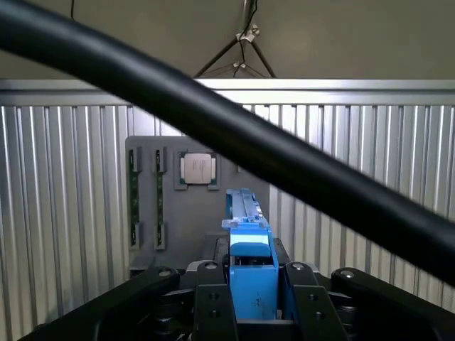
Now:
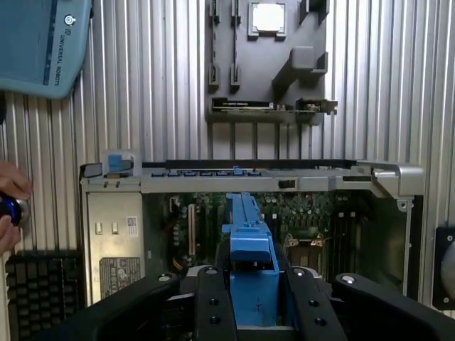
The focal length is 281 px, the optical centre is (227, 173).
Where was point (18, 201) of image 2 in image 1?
out of view
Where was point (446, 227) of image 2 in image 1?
out of view
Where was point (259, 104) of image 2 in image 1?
hidden
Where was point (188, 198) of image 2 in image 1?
out of view
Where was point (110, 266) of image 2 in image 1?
out of view
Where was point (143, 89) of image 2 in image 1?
[59, 243]
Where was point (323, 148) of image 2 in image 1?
hidden
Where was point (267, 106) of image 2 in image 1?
hidden
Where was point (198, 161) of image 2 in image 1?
hidden
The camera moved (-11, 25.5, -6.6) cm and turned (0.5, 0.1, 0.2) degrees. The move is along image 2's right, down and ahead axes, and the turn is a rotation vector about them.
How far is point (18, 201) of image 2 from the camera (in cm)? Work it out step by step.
Same point in image 1: out of view, so can't triangulate
Estimated depth ~ 48.9 cm
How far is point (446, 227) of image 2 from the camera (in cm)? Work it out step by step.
Same point in image 1: out of view, so can't triangulate
Estimated depth ~ 51.5 cm
